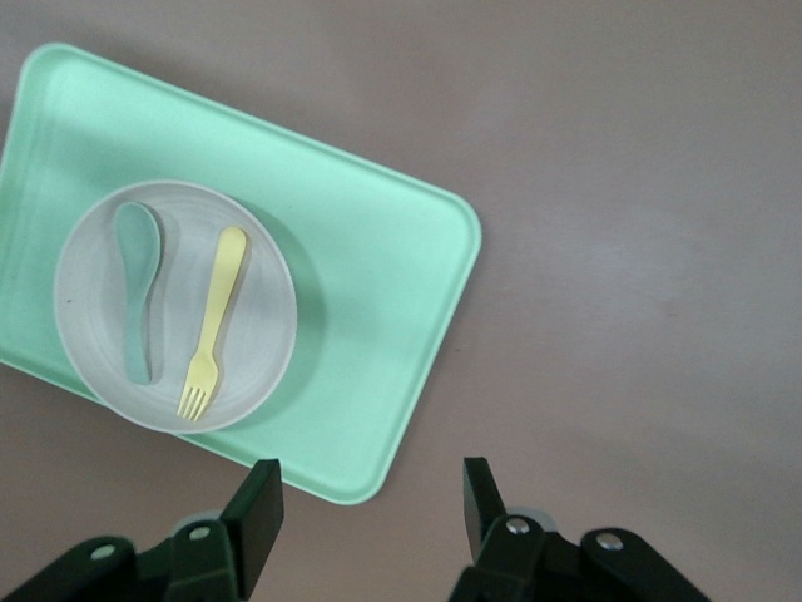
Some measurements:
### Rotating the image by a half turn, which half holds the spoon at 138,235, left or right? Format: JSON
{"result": "right"}

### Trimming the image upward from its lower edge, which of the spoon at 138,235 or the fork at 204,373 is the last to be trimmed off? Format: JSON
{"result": "the spoon"}

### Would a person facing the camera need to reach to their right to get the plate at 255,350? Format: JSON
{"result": "yes"}

